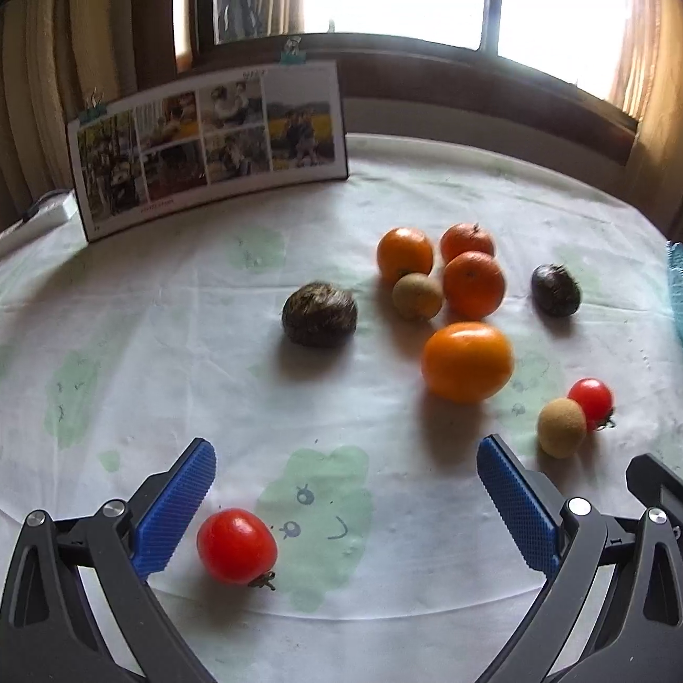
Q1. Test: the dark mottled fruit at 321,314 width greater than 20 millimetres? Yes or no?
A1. yes

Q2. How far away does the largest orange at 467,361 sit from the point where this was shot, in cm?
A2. ~12.8 centimetres

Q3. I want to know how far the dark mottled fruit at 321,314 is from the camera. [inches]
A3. ~6.1 inches

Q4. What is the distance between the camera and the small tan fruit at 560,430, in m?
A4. ~0.118 metres

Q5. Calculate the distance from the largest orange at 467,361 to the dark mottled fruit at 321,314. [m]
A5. ~0.072 metres

